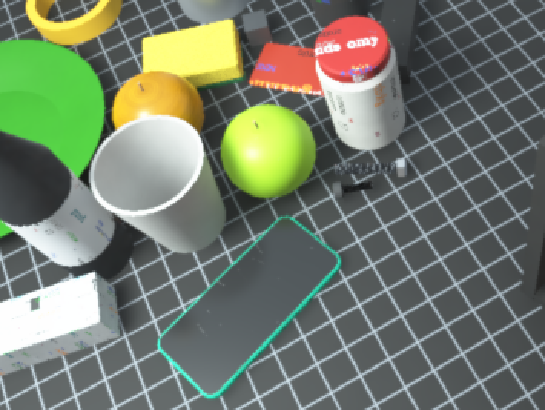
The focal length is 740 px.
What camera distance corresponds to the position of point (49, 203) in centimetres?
57.4

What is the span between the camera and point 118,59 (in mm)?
803

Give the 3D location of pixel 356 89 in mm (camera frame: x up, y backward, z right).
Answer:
(93, -590, 68)

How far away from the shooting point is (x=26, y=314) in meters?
0.639

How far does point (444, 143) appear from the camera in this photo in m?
0.659

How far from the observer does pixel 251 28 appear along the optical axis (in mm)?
748

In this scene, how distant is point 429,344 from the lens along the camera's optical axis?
1.901ft

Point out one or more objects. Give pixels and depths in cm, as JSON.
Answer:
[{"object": "bottle", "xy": [28, 188], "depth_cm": 55.6}, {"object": "cup", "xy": [155, 177], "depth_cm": 67.2}, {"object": "block", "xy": [401, 26], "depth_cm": 69.6}]

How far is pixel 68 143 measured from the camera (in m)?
0.755

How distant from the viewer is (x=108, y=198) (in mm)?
613
